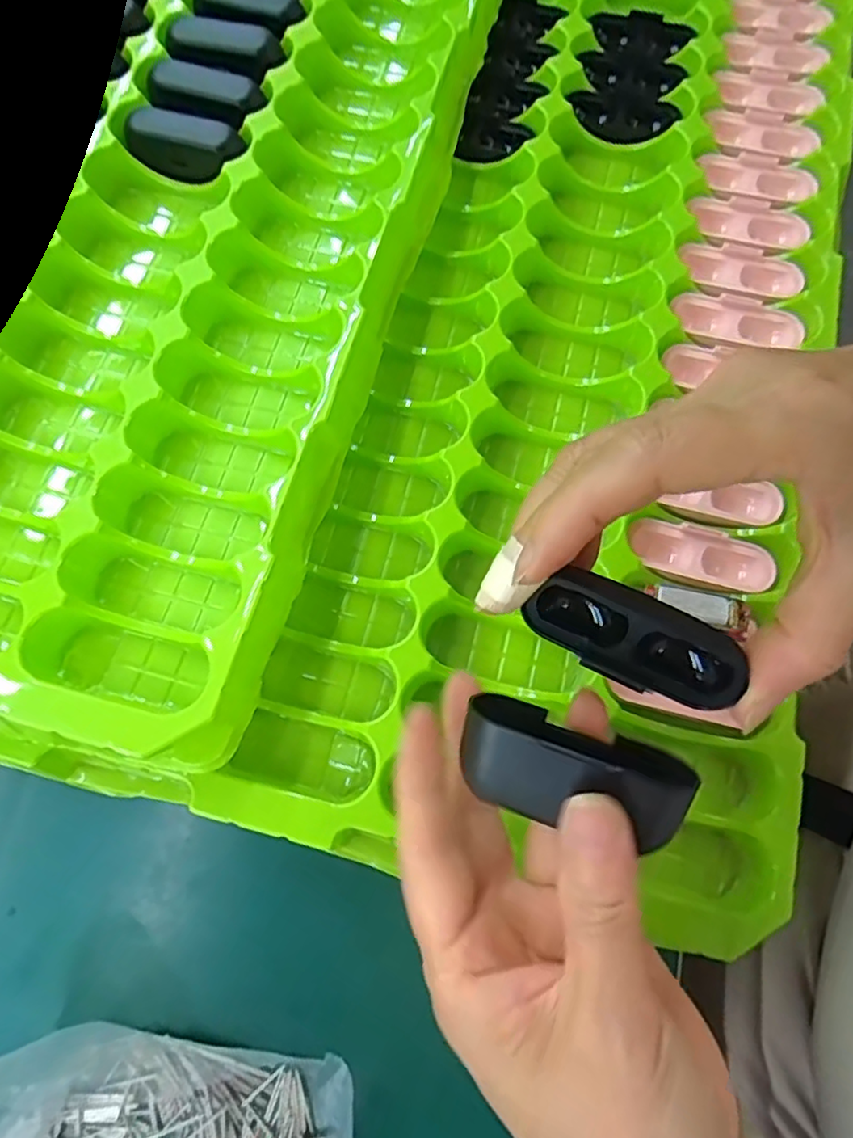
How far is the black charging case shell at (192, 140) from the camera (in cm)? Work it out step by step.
Opposite edges: (124, 126), (242, 153)
True size ≈ 6.0 cm
Size in pixels = √((242 - 124)² + (153 - 126)²) = 121 px
Focal length ≈ 620 px
Depth = focal length × true size / size in pixels = 620 × 6.0 / 121 = 30.7 cm
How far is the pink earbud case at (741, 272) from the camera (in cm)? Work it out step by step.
Opposite edges: (681, 260), (803, 286)
True size ≈ 6.4 cm
Size in pixels = √((803 - 681)² + (286 - 260)²) = 125 px
Depth = focal length × true size / size in pixels = 620 × 6.4 / 125 = 31.7 cm
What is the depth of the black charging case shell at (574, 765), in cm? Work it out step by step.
Opposite edges: (460, 738), (686, 816)
True size ≈ 6.7 cm
Size in pixels = √((686 - 460)² + (816 - 738)²) = 239 px
Depth = focal length × true size / size in pixels = 620 × 6.7 / 239 = 17.4 cm
